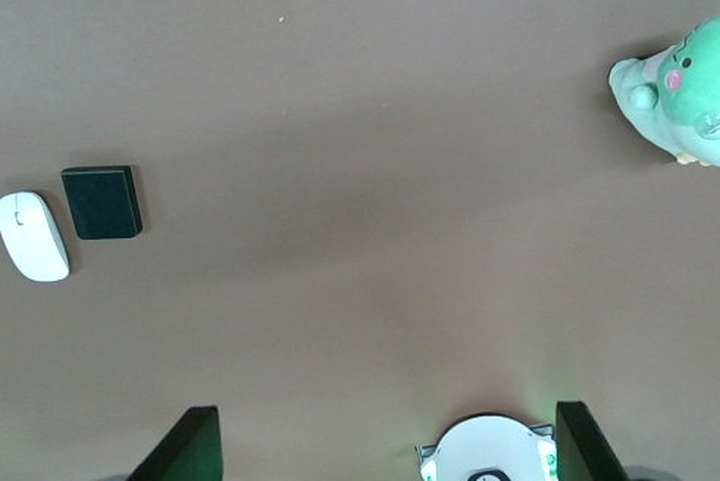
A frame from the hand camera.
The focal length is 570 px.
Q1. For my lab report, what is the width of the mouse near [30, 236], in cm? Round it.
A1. Best guess: 7 centimetres.

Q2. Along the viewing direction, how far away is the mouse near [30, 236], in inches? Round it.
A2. Estimated at 26 inches.

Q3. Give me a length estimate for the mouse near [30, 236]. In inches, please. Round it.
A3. Estimated 4 inches.

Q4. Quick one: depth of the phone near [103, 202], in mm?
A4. Depth: 643 millimetres.

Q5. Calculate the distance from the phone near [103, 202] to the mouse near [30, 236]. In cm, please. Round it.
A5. It's about 10 centimetres.

